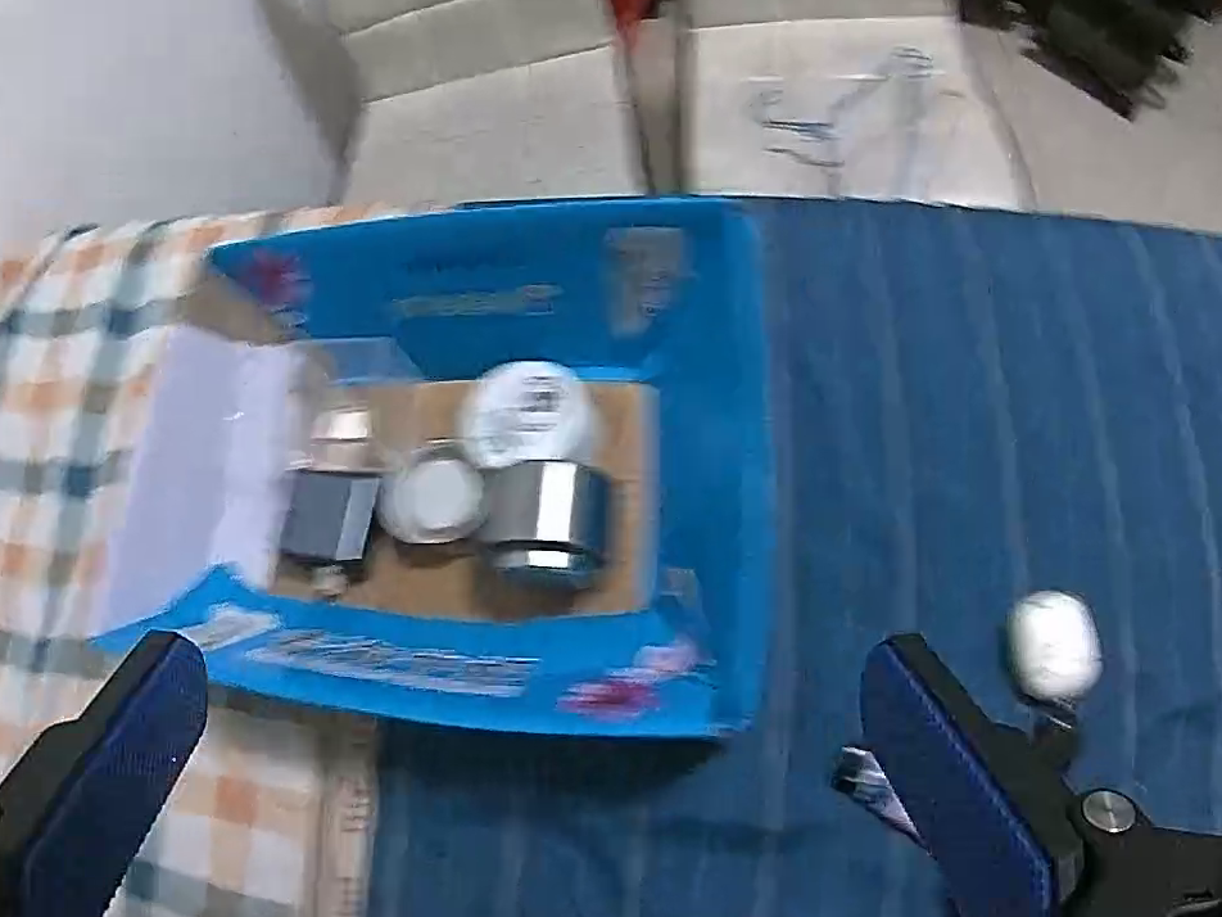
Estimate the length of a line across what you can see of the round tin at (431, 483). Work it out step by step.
Physical size ~ 5.6 cm
Edges: (431, 448), (431, 545)
Size in the image = 545 - 448 = 97 px
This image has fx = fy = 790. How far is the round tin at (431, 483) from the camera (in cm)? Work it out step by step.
Distance from the camera = focal length * physical size / size in the image = 790 * 5.6 / 97 = 45.6 cm
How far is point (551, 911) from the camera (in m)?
0.349
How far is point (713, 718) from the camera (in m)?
0.281
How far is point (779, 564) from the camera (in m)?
0.399
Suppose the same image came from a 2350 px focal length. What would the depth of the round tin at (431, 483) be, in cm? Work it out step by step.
Distance from the camera = focal length * physical size / size in the image = 2350 * 5.6 / 97 = 135.7 cm
